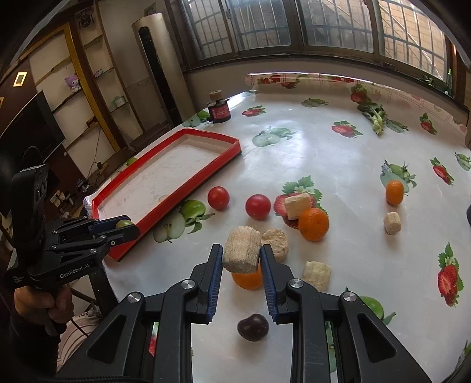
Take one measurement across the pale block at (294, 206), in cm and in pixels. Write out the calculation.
Actual size ≈ 3.1 cm
Opposite edges: (285, 209), (310, 203)
Size in the image = √((310 - 285)² + (209 - 203)²) = 26 px
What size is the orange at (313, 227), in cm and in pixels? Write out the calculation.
Actual size ≈ 3.7 cm
Opposite edges: (313, 207), (313, 241)
Size in the image = 241 - 207 = 34 px
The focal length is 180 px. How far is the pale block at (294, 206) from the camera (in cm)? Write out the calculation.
Distance from the camera = focal length · actual size / size in the image = 180 · 3.1 / 26 = 21.5 cm
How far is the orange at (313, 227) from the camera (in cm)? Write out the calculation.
Distance from the camera = focal length · actual size / size in the image = 180 · 3.7 / 34 = 19.6 cm
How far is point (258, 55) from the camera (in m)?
1.160
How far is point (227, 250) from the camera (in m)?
0.116
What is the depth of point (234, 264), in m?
0.110
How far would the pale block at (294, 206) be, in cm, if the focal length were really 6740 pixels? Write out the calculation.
Distance from the camera = focal length · actual size / size in the image = 6740 · 3.1 / 26 = 803.6 cm
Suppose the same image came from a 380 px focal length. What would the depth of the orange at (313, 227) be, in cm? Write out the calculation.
Distance from the camera = focal length · actual size / size in the image = 380 · 3.7 / 34 = 41.4 cm
